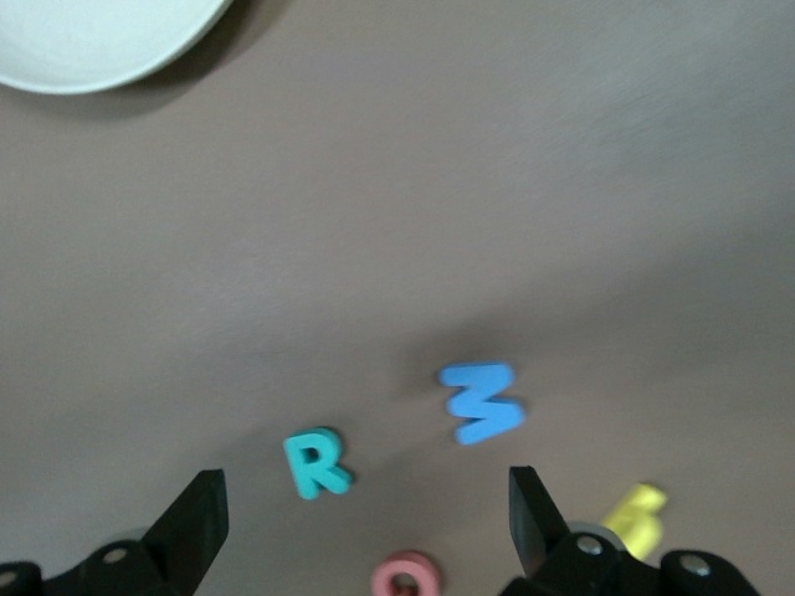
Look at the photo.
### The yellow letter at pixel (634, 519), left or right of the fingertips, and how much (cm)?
Right by 11.9 centimetres

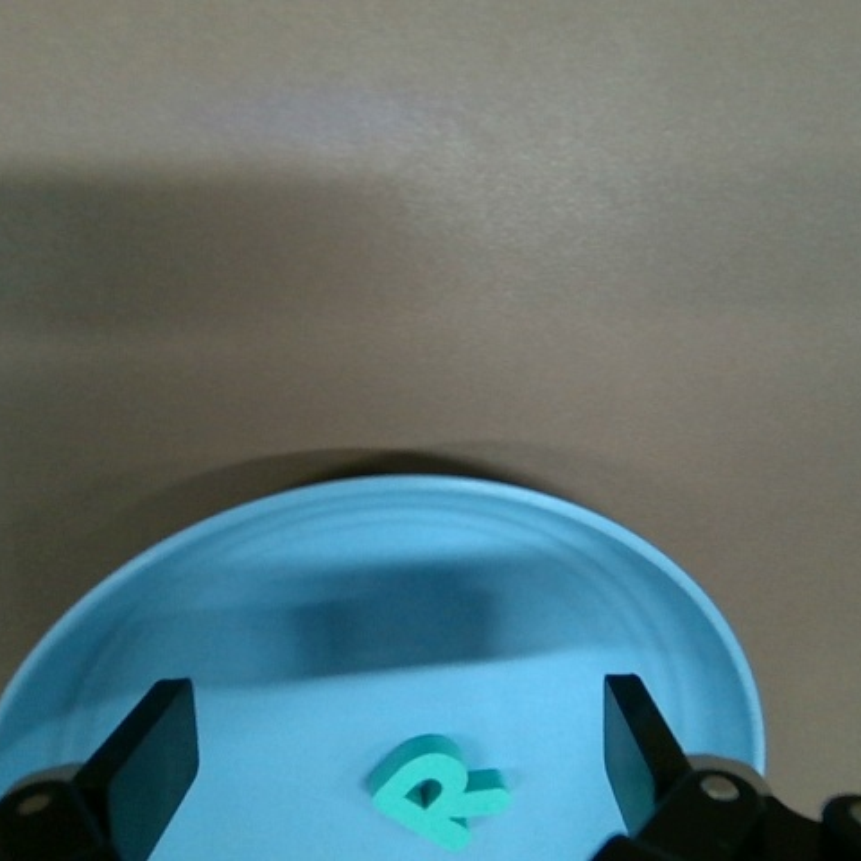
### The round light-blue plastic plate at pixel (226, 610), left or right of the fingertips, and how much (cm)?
Left by 4.2 centimetres

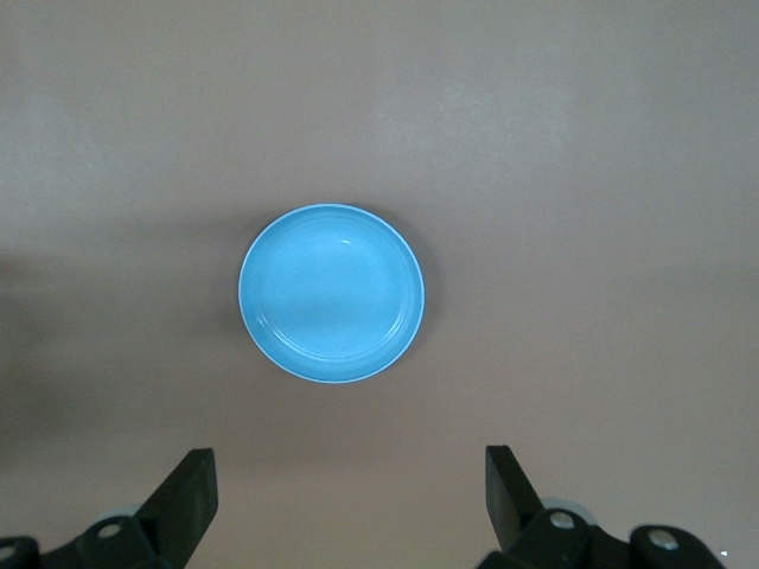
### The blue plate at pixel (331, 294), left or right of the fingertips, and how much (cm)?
Left by 4.2 centimetres

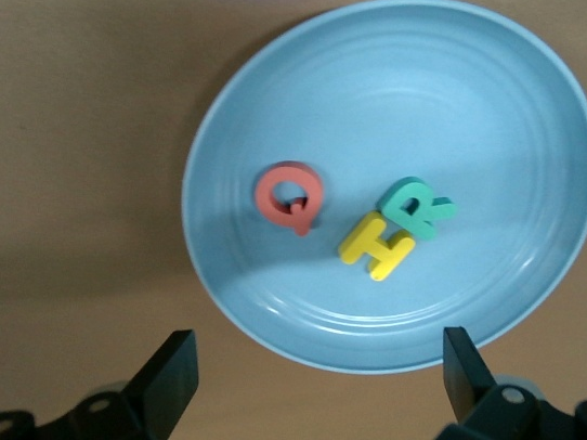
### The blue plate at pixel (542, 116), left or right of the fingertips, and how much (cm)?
Right by 10.2 centimetres

